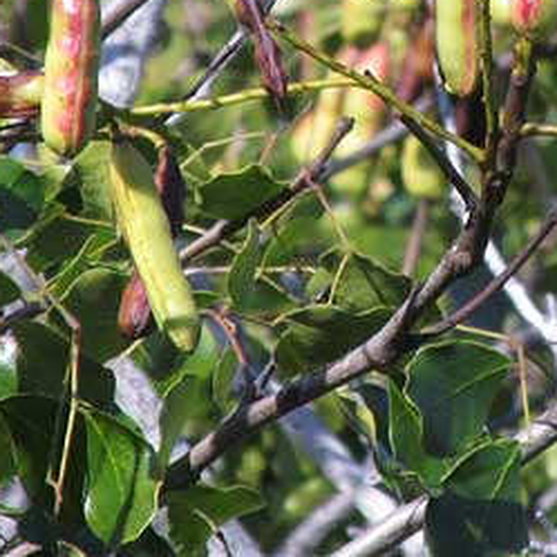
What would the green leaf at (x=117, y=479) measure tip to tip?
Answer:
37 millimetres
